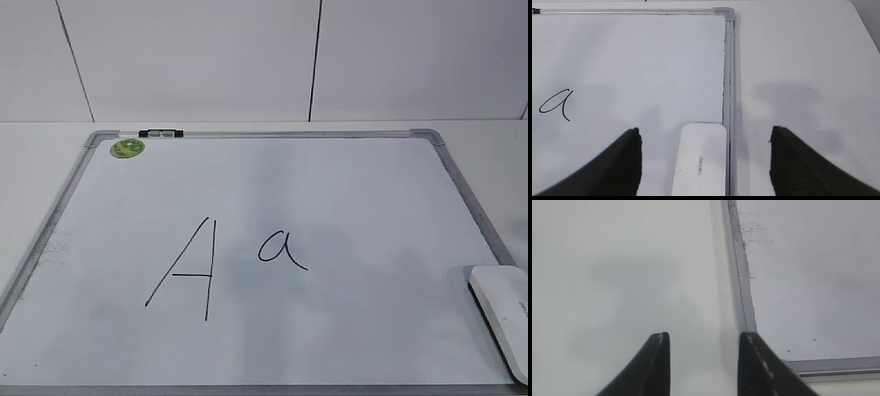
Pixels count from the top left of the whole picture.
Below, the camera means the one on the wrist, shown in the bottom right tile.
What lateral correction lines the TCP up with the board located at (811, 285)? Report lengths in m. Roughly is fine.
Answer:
right by 0.12
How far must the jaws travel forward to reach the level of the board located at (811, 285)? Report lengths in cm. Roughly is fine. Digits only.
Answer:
24
